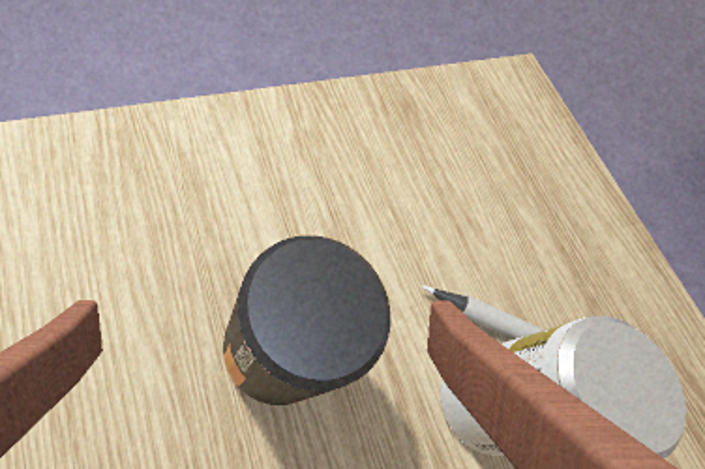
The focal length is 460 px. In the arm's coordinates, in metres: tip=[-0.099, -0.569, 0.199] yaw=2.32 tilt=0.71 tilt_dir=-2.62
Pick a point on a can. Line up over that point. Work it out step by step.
Can: at (306, 321)
Spot straight below the gripper: (226, 383)
Gap right in the picture ≈ 0.028 m
Gap up in the picture ≈ 0.017 m
Picture right, in the arm's axes = (cos(yaw), sin(yaw)) = (cos(2.32), sin(2.32)) = (-0.681, 0.732)
Picture up, in the arm's axes = (-sin(yaw), cos(yaw)) = (-0.732, -0.681)
Move = gap right × picture right + gap up × picture up = 0.028 × (-0.681, 0.732) + 0.017 × (-0.732, -0.681) = (-0.032, 0.009) m
New position = tip + move = (-0.099, -0.569) + (-0.032, 0.009) = (-0.131, -0.560) m
Distance to move = √((-0.032)² + 0.009²) = 0.033 m
Lined up already (within 0.02 m)? 0.033 ≥ 0.02, so no
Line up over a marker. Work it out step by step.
Marker: at (486, 314)
Spot straight below the gripper: (226, 383)
Gap right in the picture ≈ 0.184 m
Gap up in the picture ≈ 0.052 m
Picture right, in the arm's axes = (cos(yaw), sin(yaw)) = (cos(2.32), sin(2.32)) = (-0.681, 0.732)
Picture up, in the arm's axes = (-sin(yaw), cos(yaw)) = (-0.732, -0.681)
Move = gap right × picture right + gap up × picture up = 0.184 × (-0.681, 0.732) + 0.052 × (-0.732, -0.681) = (-0.163, 0.099) m
New position = tip + move = (-0.099, -0.569) + (-0.163, 0.099) = (-0.262, -0.470) m
Distance to move = √((-0.163)² + 0.099²) = 0.191 m
Lined up already (within 0.02 m)? 0.191 ≥ 0.02, so no
